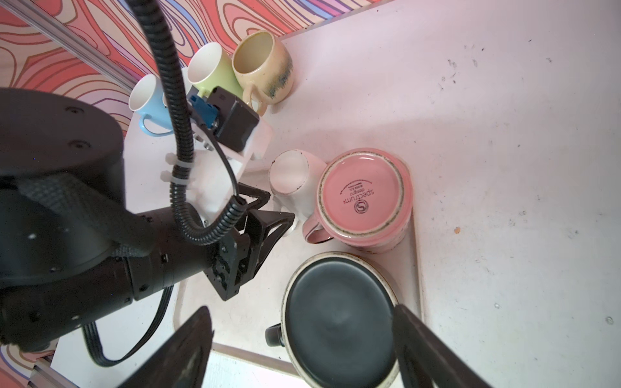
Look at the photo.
- Would the white mug at x=296, y=168 need a longer hook than the handle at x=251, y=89 to pull it in to the camera?
= no
- After mirroring the image top-to-bottom, which would appear higher, the handle or the white mug at x=296, y=168?
= the white mug
- When painting this scene from back to front, would the handle be painted before the white mug at x=296, y=168?
= yes
- If x increases rightward in the image, is the image x of the pink mug at x=365, y=191 minus the image x of the handle positive or negative?
= positive
- After mirroring the image left-to-right, would the pink mug at x=365, y=191 sit to the left or right of the handle?
= left
- In a top-to-bottom list of what's in the photo, would the handle be placed after the white mug at x=296, y=168?
= no
